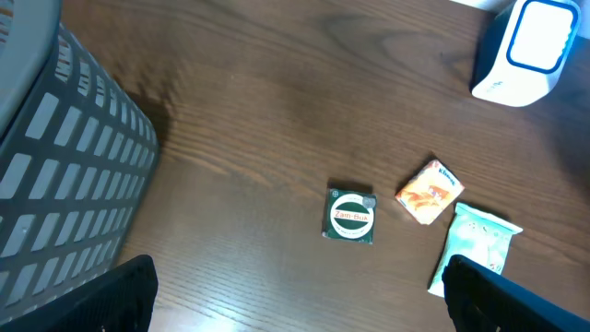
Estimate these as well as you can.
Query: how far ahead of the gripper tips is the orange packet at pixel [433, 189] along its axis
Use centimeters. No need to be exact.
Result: Approximately 27 cm.
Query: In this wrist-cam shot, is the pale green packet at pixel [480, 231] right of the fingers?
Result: yes
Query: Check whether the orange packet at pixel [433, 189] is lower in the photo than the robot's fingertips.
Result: No.
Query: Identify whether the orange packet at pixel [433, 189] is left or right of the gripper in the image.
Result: Pretty sure it's right.
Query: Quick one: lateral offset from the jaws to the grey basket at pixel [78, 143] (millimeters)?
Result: Close to 151 mm left.
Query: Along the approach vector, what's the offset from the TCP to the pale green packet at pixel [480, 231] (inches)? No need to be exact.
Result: 10 in more.
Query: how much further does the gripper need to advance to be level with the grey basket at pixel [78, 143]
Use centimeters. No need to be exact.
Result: Something like 12 cm.
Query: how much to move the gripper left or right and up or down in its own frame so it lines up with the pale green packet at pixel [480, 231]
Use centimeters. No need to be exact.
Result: The gripper should go 24 cm right and 18 cm down.
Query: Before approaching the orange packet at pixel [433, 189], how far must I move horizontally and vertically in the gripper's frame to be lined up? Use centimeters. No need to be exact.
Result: The sideways and vertical offset from the gripper's axis to the orange packet at pixel [433, 189] is 18 cm right and 13 cm down.
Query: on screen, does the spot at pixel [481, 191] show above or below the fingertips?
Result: The spot at pixel [481, 191] appears above the fingertips in the photo.
